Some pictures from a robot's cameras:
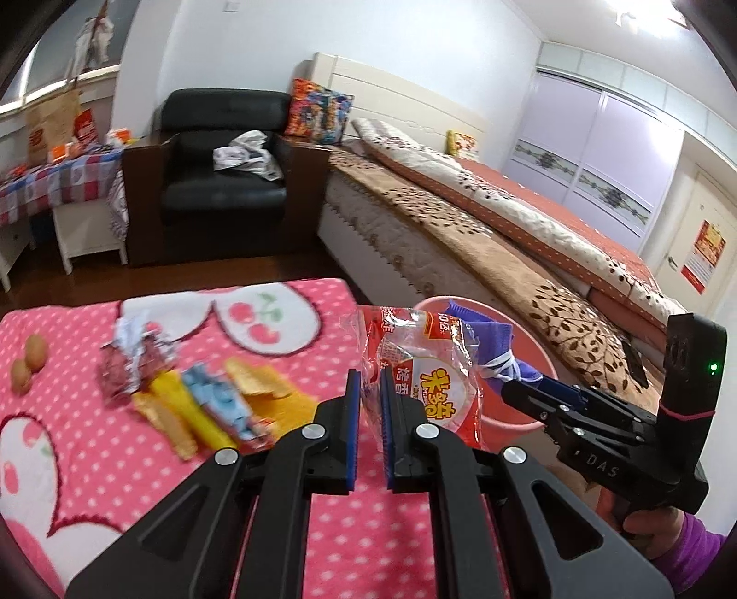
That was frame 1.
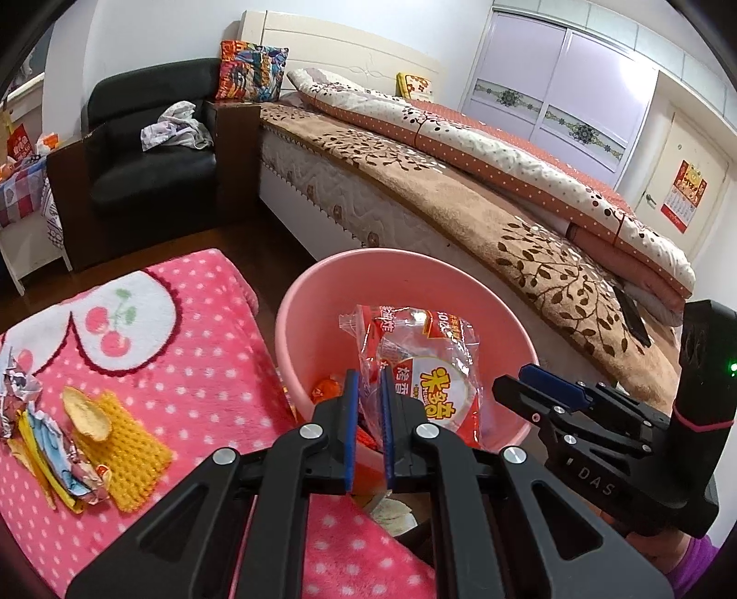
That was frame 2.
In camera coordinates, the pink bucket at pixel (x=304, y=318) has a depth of 0.230m.
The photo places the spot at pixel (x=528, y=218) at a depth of 0.548m.
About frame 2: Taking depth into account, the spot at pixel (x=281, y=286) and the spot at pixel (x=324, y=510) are 0.883m apart.
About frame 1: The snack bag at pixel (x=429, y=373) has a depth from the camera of 0.129m.
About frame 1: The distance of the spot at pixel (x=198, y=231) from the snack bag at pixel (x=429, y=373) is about 1.193m.
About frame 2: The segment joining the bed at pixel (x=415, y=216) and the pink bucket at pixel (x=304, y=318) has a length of 0.400m.
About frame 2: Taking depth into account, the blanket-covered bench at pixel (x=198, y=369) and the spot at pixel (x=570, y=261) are 0.589m apart.
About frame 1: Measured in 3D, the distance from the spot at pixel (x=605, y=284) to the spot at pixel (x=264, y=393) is 0.799m.
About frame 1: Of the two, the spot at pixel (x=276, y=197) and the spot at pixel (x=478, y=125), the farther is the spot at pixel (x=478, y=125).
